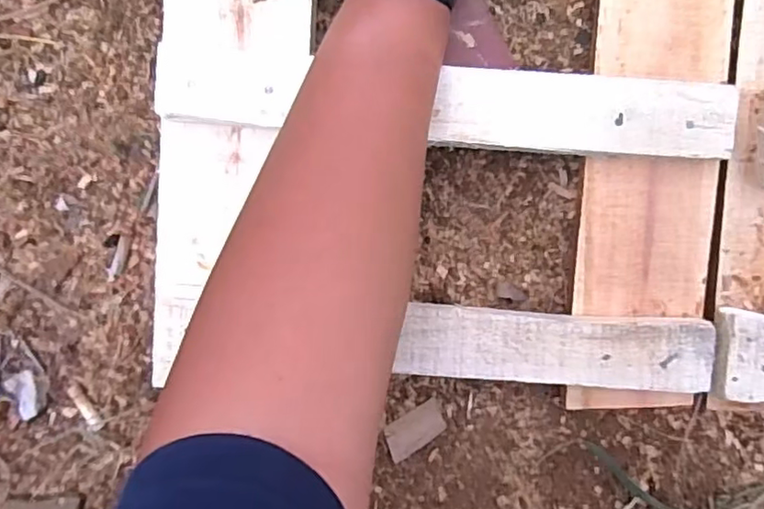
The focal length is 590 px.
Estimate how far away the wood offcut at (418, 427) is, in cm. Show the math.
Edges: (387, 448), (443, 412)
Physical span ≈ 4.4 cm
Span in the image = sqrt((443 - 387)^2 + (448 - 412)^2) = 67 px
Depth = focal length * physical span / span in the image = 590 * 4.4 / 67 = 38.7 cm
